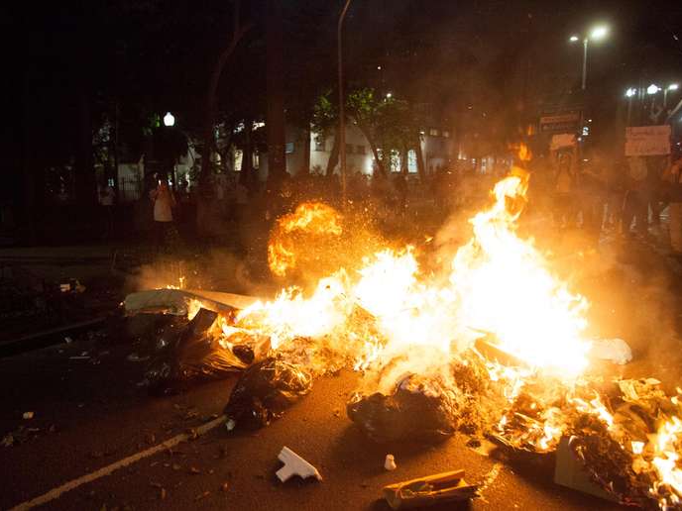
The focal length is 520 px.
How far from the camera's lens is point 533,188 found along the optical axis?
1450 cm

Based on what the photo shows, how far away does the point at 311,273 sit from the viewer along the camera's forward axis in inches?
341

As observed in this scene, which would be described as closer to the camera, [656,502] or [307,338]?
[656,502]

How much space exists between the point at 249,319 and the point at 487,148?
2373 centimetres

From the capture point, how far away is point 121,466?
11.9 ft

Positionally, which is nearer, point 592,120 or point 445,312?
point 445,312

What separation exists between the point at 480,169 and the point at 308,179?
26.8 m

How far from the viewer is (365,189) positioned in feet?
59.0

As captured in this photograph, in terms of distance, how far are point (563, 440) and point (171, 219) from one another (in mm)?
9870

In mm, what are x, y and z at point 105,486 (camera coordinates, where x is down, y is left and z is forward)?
(1514, 1539, 3411)

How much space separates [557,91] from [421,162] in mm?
12203

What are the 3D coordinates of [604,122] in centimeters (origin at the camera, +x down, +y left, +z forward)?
(-859, -1697, 3312)

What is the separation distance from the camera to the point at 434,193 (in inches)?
739

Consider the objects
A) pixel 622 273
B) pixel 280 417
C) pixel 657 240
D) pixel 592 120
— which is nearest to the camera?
pixel 280 417

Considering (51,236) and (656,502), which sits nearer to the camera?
(656,502)

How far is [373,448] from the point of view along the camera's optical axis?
3.83 metres

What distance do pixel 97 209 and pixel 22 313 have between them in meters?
9.76

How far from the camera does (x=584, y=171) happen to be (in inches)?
513

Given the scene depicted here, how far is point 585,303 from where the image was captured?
6.17 meters

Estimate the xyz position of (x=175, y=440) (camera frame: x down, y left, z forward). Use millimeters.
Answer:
(1421, 1267, 3999)

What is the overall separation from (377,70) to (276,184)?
1136cm

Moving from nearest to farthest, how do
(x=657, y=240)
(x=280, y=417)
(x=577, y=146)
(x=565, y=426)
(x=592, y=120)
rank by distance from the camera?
(x=565, y=426) → (x=280, y=417) → (x=657, y=240) → (x=577, y=146) → (x=592, y=120)

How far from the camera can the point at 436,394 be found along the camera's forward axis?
3.96 metres
